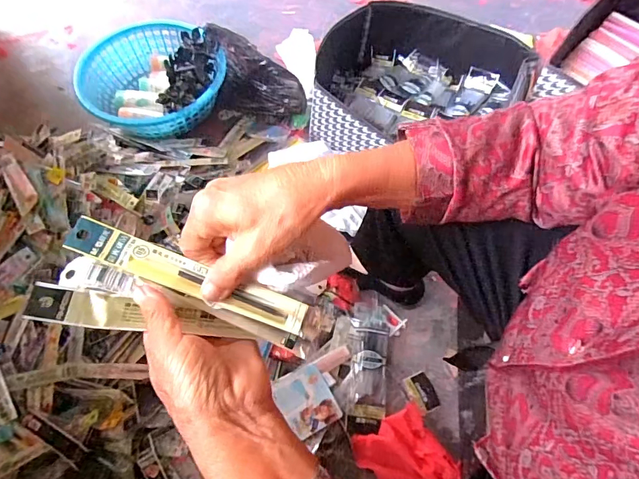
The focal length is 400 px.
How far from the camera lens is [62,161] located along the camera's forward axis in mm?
738

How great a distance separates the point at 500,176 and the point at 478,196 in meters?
0.021

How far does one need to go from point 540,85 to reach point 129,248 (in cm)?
83.9

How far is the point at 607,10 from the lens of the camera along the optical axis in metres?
0.920

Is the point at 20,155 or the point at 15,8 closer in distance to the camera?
the point at 20,155

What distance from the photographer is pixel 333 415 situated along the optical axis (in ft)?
2.078

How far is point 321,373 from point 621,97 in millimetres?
577

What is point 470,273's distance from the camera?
1.315 feet

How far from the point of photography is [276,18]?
3.706 ft

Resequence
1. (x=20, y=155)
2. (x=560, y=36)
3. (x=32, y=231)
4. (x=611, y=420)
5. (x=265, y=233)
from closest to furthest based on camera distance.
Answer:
(x=611, y=420)
(x=265, y=233)
(x=32, y=231)
(x=20, y=155)
(x=560, y=36)

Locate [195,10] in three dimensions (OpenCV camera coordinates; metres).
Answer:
(-0.368, -0.678, 1.184)

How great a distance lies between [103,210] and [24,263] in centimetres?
15.6

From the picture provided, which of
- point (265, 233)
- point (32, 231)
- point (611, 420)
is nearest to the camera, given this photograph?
point (611, 420)

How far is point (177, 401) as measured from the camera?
23.1 cm

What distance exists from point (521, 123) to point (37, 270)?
765mm

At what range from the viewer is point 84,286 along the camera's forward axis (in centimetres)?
27.4

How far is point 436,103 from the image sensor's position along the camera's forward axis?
2.937ft

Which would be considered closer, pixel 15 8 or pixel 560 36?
pixel 560 36

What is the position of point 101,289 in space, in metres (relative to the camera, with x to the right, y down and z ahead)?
(-0.150, 0.034, 0.276)

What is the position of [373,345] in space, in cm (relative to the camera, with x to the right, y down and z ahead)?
(9.7, 18.8, 71.1)

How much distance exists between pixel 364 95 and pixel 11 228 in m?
0.742

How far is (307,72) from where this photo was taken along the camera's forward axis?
39.92 inches
